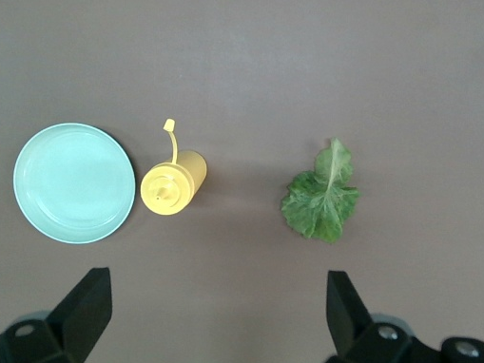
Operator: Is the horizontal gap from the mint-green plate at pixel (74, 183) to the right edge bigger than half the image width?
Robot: yes
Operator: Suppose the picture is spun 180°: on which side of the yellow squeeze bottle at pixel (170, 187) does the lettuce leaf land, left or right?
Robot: left
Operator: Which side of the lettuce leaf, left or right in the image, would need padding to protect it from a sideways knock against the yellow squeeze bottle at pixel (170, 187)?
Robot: left
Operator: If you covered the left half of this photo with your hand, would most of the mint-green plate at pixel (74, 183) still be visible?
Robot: no
